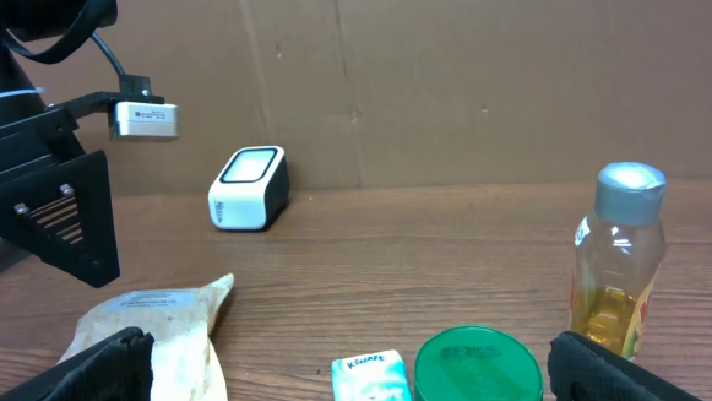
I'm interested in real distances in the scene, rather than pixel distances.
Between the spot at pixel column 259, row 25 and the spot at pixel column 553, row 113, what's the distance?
~43.7 cm
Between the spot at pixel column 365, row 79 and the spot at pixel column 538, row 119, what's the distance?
~25.0 cm
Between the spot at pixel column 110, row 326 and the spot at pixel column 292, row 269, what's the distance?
~18.7 cm
